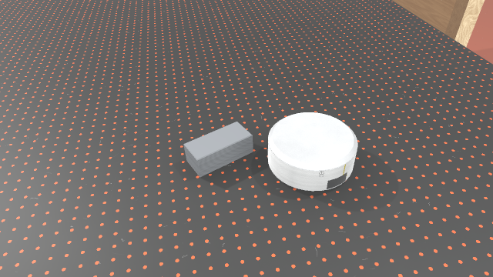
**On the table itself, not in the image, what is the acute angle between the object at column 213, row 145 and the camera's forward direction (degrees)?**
58 deg

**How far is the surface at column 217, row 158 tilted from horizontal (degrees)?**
90 deg

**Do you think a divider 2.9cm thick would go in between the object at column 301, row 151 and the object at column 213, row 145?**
No

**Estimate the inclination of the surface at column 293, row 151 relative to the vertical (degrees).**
90 deg

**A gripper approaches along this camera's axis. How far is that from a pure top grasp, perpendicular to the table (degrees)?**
50 deg

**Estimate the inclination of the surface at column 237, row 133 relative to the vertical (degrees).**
90 deg

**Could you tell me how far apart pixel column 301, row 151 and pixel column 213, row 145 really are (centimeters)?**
8.7cm

